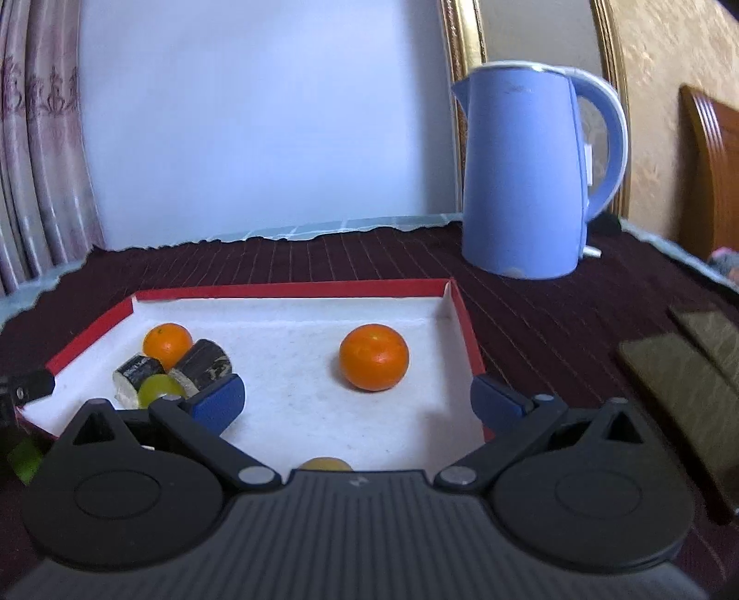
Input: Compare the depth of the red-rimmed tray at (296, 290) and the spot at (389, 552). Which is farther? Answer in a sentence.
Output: When the red-rimmed tray at (296, 290) and the spot at (389, 552) are compared by camera distance, the farther is the red-rimmed tray at (296, 290).
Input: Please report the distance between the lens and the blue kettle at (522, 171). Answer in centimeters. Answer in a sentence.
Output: Measured from the camera, the blue kettle at (522, 171) is 30.7 cm away.
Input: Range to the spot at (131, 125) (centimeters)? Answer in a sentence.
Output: Measured from the camera, the spot at (131, 125) is 82.1 cm away.
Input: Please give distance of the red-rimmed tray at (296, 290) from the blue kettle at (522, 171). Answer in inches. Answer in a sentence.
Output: The direct distance between the red-rimmed tray at (296, 290) and the blue kettle at (522, 171) works out to 9.9 in.
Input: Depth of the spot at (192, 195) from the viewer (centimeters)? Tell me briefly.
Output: The spot at (192, 195) is at a depth of 89.7 cm.
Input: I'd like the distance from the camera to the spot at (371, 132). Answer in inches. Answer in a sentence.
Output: Looking through the camera, the spot at (371, 132) is about 29.6 in away.
